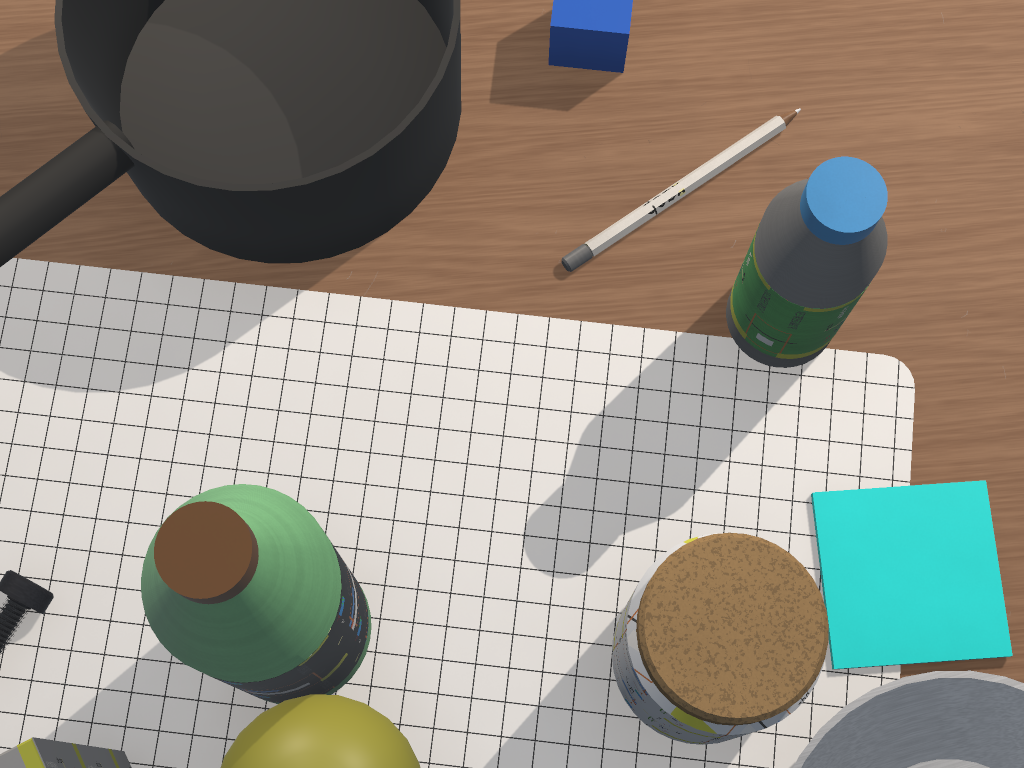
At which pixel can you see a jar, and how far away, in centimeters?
(720, 639), 57.0 centimeters

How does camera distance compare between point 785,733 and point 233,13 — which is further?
point 233,13

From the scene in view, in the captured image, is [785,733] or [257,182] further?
[257,182]

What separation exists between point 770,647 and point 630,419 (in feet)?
0.548

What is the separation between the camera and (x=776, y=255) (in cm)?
61.6

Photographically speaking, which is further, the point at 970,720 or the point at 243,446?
the point at 243,446

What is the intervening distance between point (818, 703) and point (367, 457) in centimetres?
22.4

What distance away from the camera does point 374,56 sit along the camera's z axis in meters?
0.754

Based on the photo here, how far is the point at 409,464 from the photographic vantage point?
705 mm

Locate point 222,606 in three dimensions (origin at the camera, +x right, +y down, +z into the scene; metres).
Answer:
(-0.092, 0.071, 0.502)

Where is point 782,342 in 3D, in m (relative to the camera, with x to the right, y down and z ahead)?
(0.116, -0.018, 0.681)

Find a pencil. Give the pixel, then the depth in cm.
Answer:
(676,191), 73.3 cm

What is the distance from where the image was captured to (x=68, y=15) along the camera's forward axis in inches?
26.33

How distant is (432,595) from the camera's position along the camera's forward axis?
2.263ft

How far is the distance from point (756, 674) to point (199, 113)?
37.6 cm

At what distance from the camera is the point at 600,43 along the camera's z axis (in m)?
0.731

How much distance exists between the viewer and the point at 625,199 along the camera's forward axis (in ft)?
2.428

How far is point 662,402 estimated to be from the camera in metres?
0.713

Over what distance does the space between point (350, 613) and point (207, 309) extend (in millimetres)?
191
